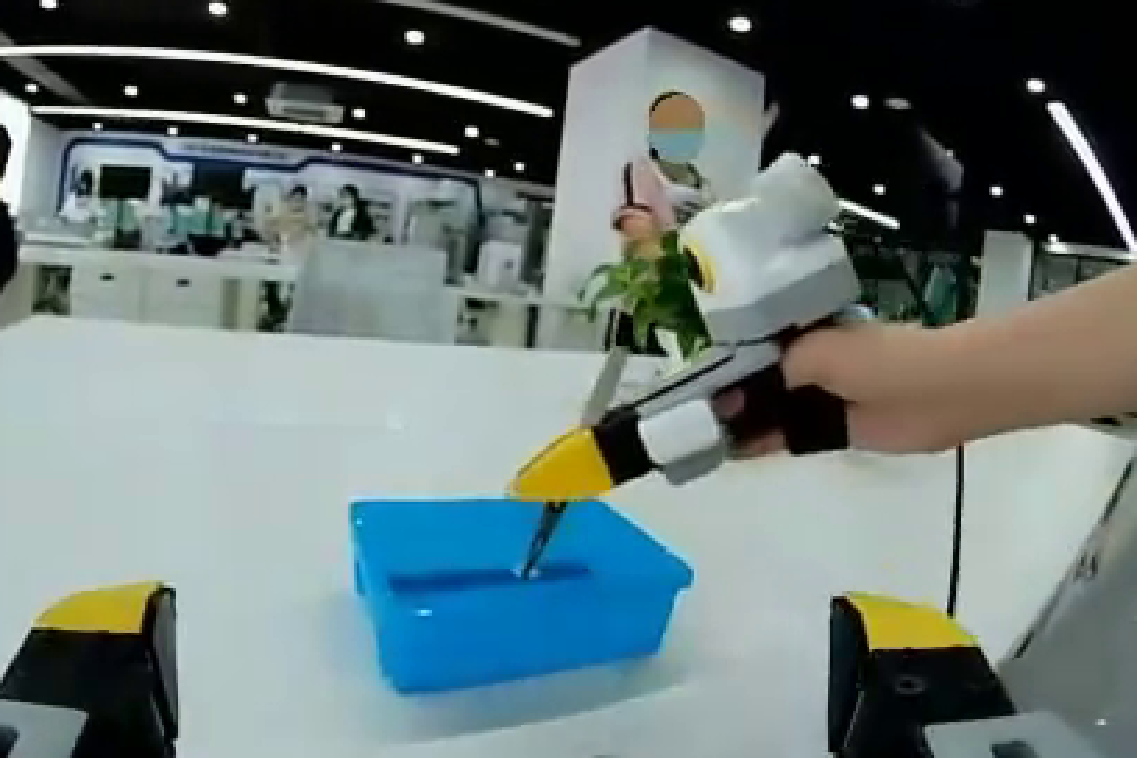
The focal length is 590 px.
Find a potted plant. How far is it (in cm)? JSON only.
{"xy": [647, 285], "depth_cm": 86.2}
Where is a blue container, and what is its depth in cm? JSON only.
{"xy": [436, 564], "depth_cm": 34.6}
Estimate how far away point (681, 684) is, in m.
0.26
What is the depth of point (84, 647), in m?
0.07
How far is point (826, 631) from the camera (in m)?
0.30
